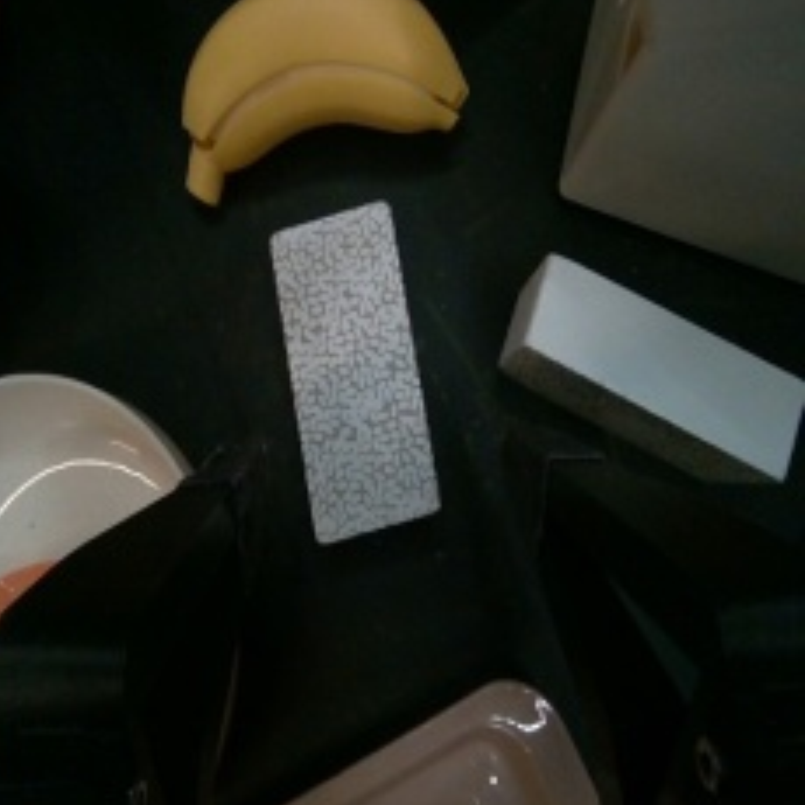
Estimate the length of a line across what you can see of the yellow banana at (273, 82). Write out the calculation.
True span ≈ 8.3 cm
Edge pixels: (185, 111), (438, 30)
Span in pixels = √((438 − 185)² + (111 − 30)²) = 266 px
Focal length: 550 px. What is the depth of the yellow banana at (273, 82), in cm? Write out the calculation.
Distance from the camera = focal length × true span ÷ span in pixels = 550 × 8.3 ÷ 266 = 17.2 cm
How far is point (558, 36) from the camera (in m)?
0.193
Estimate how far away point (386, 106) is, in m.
0.170
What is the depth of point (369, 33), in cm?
16.4
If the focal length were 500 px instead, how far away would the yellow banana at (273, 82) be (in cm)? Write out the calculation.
Distance from the camera = focal length × true span ÷ span in pixels = 500 × 8.3 ÷ 266 = 15.6 cm
